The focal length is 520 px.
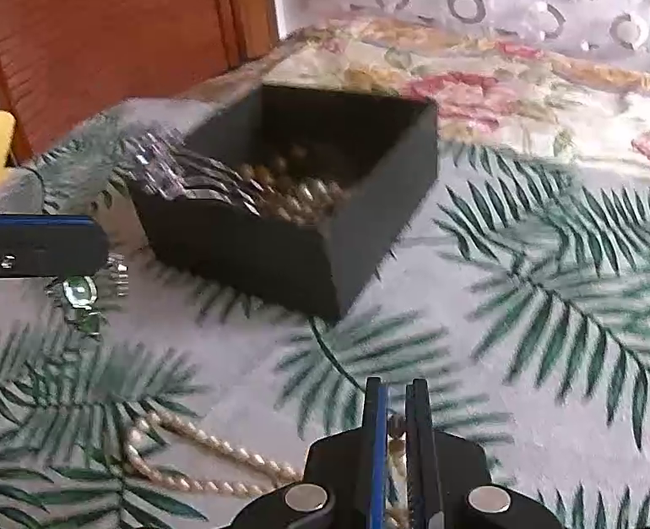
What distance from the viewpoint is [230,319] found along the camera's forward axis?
0.837 feet

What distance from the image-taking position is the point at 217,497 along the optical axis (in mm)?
185

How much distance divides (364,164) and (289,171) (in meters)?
0.05

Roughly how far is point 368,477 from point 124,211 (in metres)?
0.31

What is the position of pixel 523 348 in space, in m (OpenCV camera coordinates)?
(0.086, 0.037, 0.214)

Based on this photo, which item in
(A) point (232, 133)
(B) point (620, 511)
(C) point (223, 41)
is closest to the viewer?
(B) point (620, 511)

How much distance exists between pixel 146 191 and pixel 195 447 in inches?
4.90

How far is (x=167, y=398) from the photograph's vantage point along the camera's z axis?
0.736ft

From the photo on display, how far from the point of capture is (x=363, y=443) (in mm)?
95

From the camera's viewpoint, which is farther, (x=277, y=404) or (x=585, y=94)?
(x=585, y=94)

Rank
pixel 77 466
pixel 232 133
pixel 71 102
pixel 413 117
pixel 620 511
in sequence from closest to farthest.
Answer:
pixel 620 511 < pixel 77 466 < pixel 413 117 < pixel 232 133 < pixel 71 102

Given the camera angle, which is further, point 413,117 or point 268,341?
point 413,117

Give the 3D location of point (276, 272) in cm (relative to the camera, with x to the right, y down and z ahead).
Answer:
(-2.2, 0.4, 23.8)

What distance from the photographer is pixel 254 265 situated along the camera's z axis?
24.4cm

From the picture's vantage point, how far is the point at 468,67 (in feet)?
3.83

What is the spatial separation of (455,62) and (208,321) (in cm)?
112.9

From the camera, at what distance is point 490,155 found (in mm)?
331

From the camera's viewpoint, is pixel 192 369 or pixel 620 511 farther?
pixel 192 369

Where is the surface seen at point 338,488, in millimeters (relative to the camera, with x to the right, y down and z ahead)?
(1, 39, 85)

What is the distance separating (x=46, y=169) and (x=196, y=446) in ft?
1.13

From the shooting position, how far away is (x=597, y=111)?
3.139 ft

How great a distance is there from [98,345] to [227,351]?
7.6 cm

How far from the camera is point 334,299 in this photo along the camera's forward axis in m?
0.23
